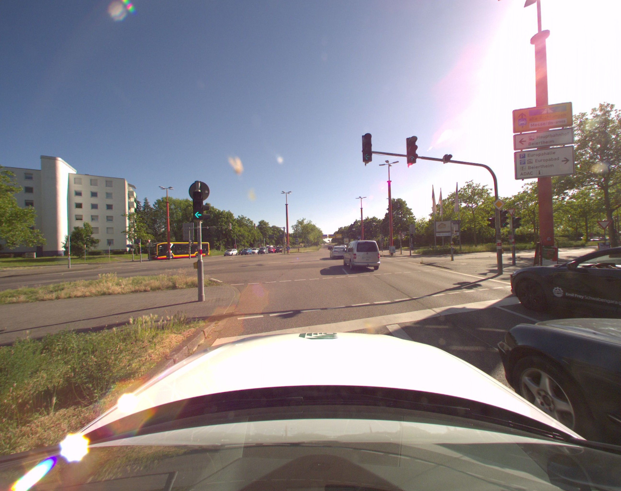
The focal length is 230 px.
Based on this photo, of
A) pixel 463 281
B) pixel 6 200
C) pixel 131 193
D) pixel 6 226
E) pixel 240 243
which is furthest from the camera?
pixel 240 243

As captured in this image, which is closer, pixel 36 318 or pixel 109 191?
pixel 36 318

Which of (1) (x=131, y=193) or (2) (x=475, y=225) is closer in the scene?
(2) (x=475, y=225)

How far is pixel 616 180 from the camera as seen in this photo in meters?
22.1

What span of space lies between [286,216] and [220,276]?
36.6 metres

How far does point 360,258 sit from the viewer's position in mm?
13516

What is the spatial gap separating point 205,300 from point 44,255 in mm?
65334

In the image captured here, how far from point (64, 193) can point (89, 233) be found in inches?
553

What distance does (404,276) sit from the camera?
37.2 feet

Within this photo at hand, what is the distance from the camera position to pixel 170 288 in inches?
364

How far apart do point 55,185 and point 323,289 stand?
68271 mm

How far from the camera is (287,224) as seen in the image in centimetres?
4829

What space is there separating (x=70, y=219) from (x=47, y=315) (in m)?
67.1

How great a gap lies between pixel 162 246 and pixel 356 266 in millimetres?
41008

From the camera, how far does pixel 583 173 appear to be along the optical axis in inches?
884

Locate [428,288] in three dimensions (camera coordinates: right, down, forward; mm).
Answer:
(3976, 1515, 8112)

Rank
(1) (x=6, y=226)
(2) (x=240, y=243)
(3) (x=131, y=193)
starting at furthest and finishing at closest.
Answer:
(2) (x=240, y=243) > (3) (x=131, y=193) > (1) (x=6, y=226)

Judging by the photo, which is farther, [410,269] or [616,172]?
[616,172]

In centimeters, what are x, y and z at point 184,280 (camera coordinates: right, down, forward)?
(-538, 148, 959)

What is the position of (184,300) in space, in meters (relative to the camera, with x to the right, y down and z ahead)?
(-3.89, 1.65, 6.95)

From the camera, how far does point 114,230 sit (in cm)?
5588

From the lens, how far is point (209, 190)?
7063mm

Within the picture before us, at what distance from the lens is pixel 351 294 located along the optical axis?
7.30 m
